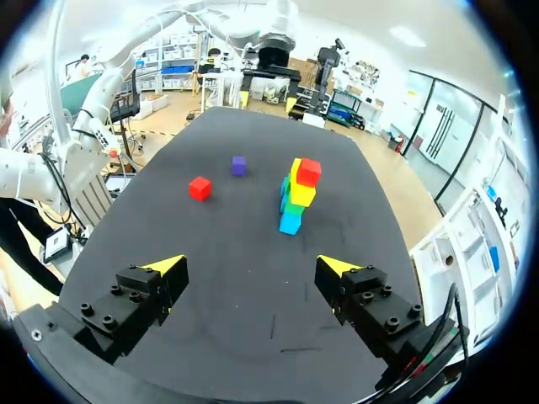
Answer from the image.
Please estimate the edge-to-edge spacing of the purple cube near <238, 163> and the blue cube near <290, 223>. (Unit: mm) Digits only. 143
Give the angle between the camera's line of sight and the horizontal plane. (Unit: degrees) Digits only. 45
